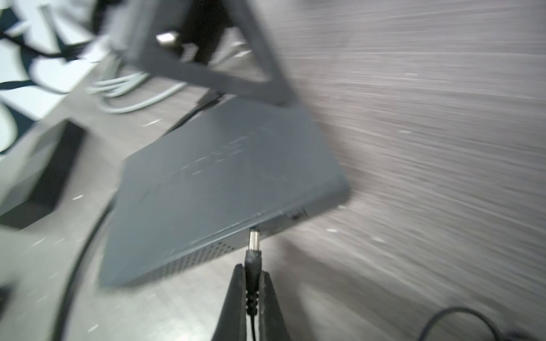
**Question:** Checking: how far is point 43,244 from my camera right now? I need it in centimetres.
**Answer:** 20.8 cm

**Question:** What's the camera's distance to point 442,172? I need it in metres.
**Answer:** 0.099 m

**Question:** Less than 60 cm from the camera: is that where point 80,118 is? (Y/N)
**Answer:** Y

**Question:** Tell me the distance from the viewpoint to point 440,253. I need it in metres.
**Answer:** 0.085 m

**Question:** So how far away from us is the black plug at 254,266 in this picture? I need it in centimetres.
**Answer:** 8.6 cm

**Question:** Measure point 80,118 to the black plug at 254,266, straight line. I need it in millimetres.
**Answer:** 445 mm

